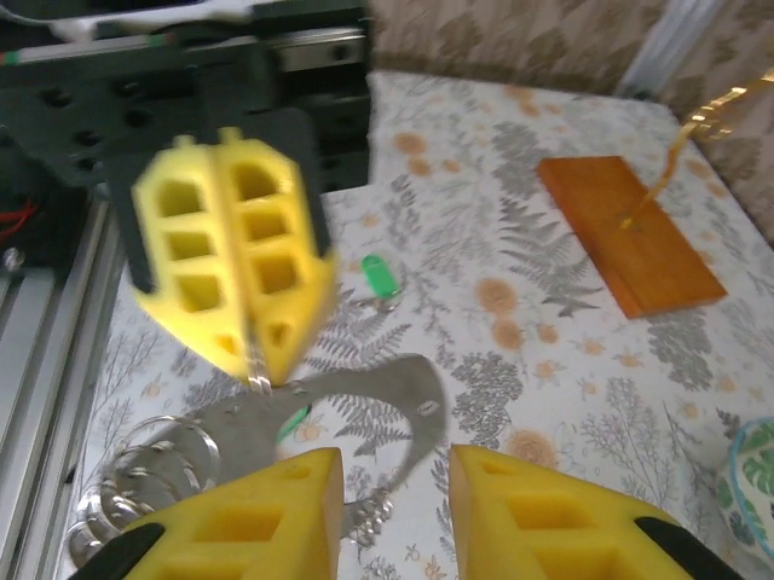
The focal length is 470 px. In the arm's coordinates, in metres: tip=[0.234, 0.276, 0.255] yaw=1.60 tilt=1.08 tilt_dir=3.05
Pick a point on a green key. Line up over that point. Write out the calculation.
Green key: at (382, 283)
Going straight down, the gripper lands at: (308, 577)
Offset right in the image ≈ 0.046 m
Offset up in the image ≈ 0.225 m
Image right, in the arm's axes = (cos(yaw), sin(yaw)) = (cos(1.60), sin(1.60)) = (-0.029, 1.000)
Image up, in the arm's axes = (-sin(yaw), cos(yaw)) = (-1.000, -0.029)
Move = offset right × image right + offset up × image up = 0.046 × (-0.029, 1.000) + 0.225 × (-1.000, -0.029) = (-0.226, 0.039) m
New position = tip + move = (0.234, 0.276) + (-0.226, 0.039) = (0.008, 0.315) m
Distance to move = √((-0.226)² + 0.039²) = 0.229 m
Lined up to begin with (within 0.02 m)? 0.229 ≥ 0.02, so no
